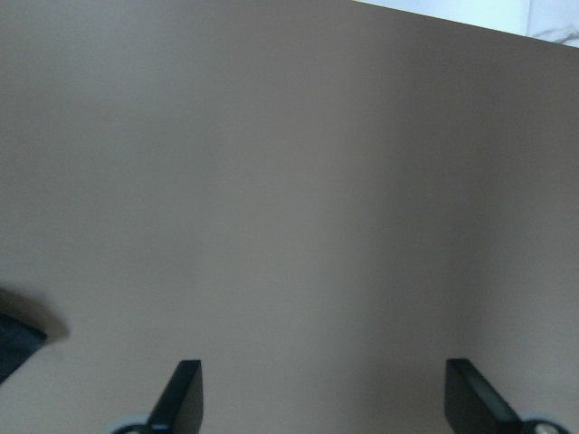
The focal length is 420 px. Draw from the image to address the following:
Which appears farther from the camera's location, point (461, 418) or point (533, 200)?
point (533, 200)

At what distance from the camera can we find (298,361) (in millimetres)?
346

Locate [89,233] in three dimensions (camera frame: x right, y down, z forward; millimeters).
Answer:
(-176, 16, 366)

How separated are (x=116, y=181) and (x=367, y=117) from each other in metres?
0.235

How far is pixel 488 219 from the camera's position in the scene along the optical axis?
37.3 centimetres

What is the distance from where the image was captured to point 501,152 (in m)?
0.390

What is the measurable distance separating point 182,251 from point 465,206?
25.5cm

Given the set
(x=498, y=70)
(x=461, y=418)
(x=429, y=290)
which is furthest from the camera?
(x=498, y=70)

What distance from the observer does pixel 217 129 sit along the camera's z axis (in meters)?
0.378

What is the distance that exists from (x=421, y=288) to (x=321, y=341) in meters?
0.096

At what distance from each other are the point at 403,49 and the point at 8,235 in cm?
39.6

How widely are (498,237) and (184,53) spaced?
0.329 meters

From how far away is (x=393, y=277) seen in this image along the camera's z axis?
0.357 m

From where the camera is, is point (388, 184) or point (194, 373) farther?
point (388, 184)

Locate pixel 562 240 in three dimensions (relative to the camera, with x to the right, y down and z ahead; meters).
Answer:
(0.242, 0.022, 0.372)

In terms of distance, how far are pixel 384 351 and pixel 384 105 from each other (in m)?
0.220

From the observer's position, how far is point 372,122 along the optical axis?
38.7cm

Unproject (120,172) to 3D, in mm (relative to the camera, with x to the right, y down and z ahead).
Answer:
(-151, -39, 372)

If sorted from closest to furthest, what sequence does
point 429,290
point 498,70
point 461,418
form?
point 461,418, point 429,290, point 498,70

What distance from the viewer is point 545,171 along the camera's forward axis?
0.387 meters

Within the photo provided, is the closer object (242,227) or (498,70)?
(242,227)

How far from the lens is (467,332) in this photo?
0.351 m

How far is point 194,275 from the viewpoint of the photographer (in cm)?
36.2
